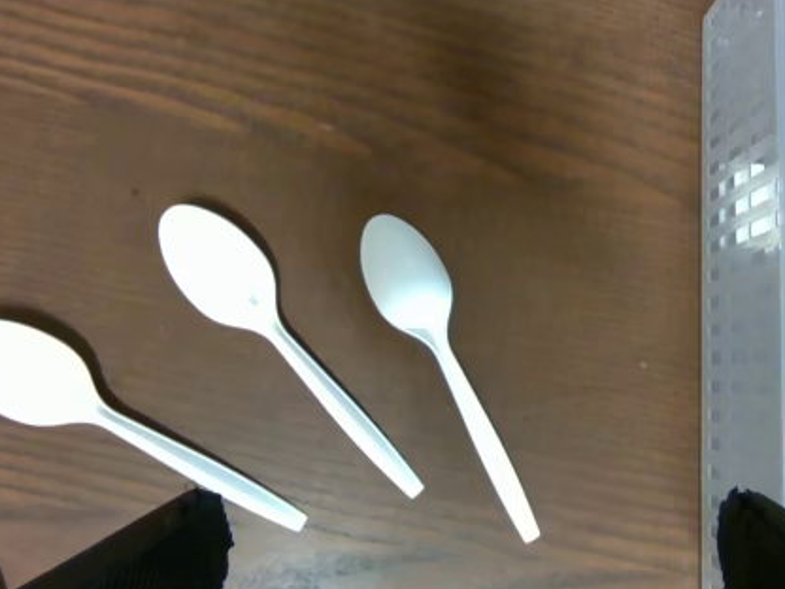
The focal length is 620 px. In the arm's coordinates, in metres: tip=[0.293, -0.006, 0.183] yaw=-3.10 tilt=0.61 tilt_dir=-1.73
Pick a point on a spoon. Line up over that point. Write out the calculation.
Spoon: pixel (16, 369)
Spot straight below the gripper: (405, 435)
Gap right in the image: about -0.169 m
Gap up in the image: about 0.028 m
Image right, in the arm's axes = (cos(yaw), sin(yaw)) = (cos(-3.10), sin(-3.10)) = (-0.999, -0.042)
Image up, in the arm's axes = (-sin(yaw), cos(yaw)) = (0.042, -0.999)
Move = gap right * image right + gap up * image up = -0.169 * (-0.999, -0.042) + 0.028 * (0.042, -0.999) = (0.170, -0.021) m
Target = tip + move = (0.293, -0.006) + (0.170, -0.021) = (0.463, -0.027) m
Distance to move = sqrt(0.170^2 + (-0.021)^2) = 0.171 m
Lined up already (within 0.02 m)? 0.171 >= 0.02, so no
